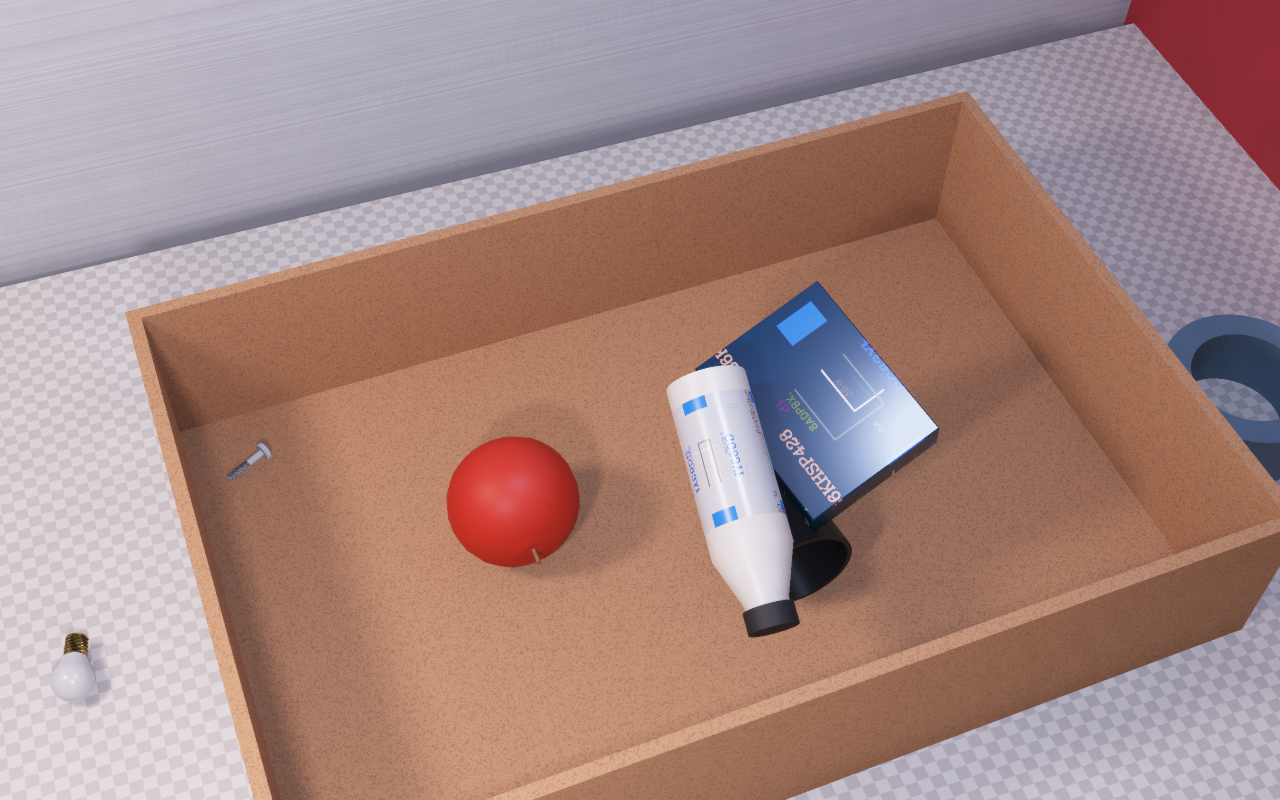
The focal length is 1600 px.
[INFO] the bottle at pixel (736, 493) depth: 35.4 inches
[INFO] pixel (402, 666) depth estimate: 38.6 inches
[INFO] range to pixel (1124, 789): 37.1 inches
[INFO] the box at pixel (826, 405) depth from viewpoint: 37.6 inches
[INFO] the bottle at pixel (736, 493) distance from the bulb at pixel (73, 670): 16.1 inches
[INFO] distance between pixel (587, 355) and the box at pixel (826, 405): 9.4 inches
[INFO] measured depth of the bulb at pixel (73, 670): 37.5 inches
